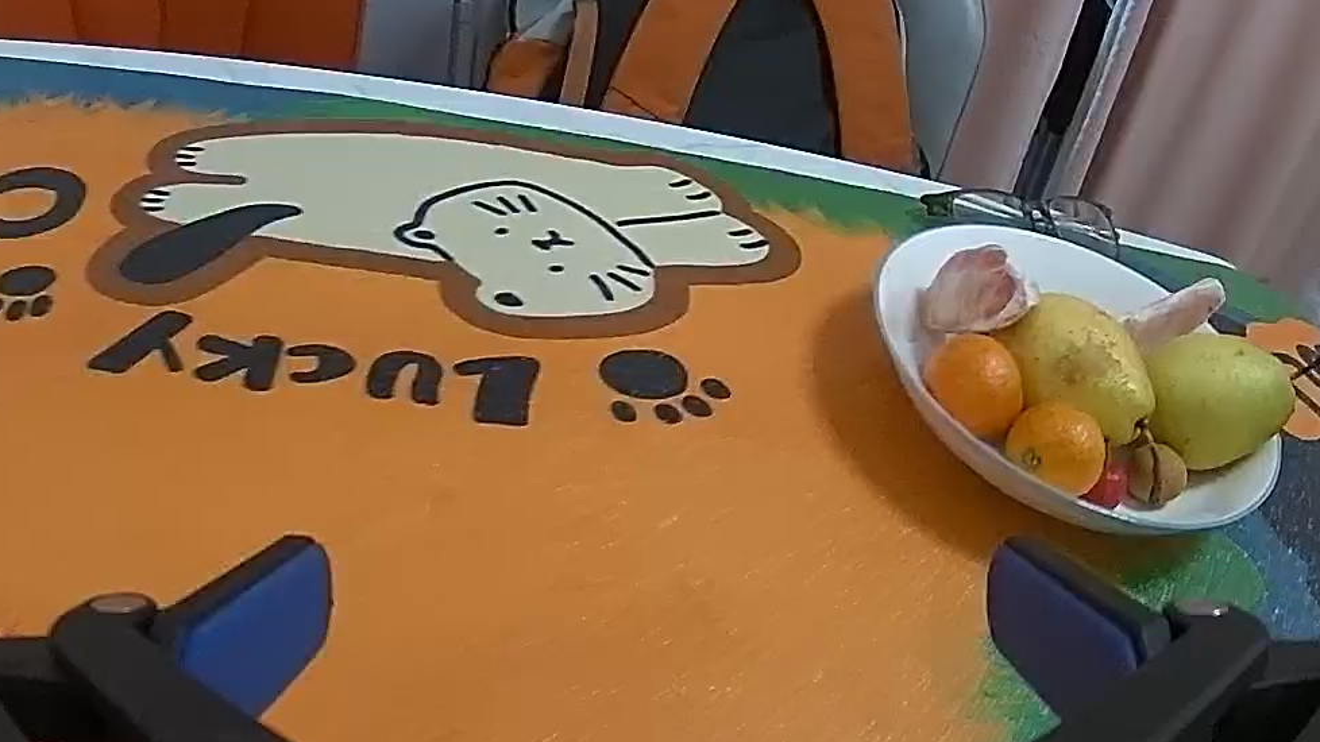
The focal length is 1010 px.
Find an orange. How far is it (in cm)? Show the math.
Position in the image: (976, 377)
Edges: (941, 344), (1015, 419)
Apparent size = √((1015 - 941)² + (419 - 344)²) = 105 px
Actual size ≈ 4.2 cm
Distance = focal length × actual size / apparent size = 1010 × 4.2 / 105 = 40.4 cm
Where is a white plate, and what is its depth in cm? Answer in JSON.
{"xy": [1088, 267], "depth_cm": 49.5}
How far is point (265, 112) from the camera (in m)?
0.54
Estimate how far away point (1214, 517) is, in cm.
36.1
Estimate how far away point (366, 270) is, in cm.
43.6
